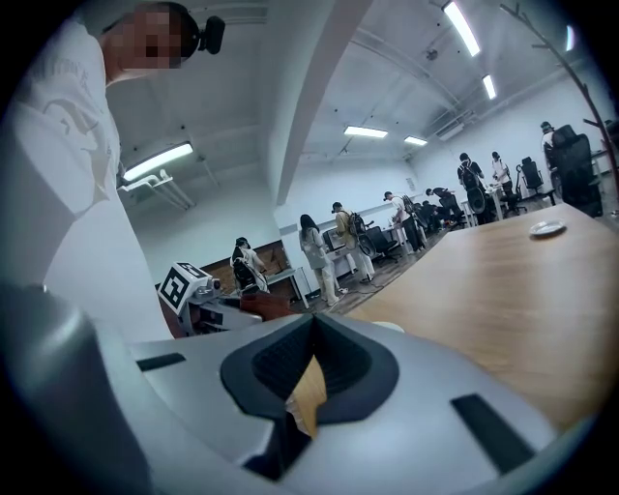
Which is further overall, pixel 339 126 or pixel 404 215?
pixel 404 215

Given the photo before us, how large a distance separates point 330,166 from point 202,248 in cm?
321.2

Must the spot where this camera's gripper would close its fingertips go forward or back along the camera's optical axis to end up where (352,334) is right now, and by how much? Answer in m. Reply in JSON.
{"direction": "back", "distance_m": 0.030}

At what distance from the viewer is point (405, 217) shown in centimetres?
288.6

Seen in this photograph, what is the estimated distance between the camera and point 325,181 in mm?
3120

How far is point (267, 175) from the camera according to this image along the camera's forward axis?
2257 mm

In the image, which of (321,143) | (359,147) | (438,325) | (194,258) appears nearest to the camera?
(438,325)

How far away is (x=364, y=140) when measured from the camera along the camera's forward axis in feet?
9.612

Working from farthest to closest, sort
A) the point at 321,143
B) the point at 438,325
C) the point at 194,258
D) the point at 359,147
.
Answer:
the point at 359,147 > the point at 321,143 > the point at 194,258 > the point at 438,325

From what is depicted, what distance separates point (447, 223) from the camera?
3242 mm

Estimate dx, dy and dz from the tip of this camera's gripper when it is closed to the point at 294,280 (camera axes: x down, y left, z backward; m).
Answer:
(0.600, 0.329, -2.479)

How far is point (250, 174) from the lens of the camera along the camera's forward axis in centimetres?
258.2

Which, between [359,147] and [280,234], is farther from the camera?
[359,147]

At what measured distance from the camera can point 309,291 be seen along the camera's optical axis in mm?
2633

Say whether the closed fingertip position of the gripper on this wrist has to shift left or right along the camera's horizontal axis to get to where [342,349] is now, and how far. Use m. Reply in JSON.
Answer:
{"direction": "right", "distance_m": 0.025}

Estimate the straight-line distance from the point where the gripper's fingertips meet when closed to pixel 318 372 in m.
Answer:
0.246

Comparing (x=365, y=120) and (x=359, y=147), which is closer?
(x=365, y=120)

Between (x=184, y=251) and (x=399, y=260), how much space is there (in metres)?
4.252

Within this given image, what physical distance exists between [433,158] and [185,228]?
6.653 m

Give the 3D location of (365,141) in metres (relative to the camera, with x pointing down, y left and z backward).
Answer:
(-2.482, -1.248, -2.973)

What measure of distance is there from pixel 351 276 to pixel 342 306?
1.121 meters

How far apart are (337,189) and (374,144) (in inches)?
66.65

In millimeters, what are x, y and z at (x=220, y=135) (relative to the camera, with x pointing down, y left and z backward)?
(-1522, 1297, -1549)

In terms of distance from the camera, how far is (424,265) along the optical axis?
0.524 meters

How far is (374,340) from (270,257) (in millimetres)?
2652

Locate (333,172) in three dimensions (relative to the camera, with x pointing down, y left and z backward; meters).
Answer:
(-1.700, -0.472, -3.209)

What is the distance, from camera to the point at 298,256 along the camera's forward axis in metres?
2.641
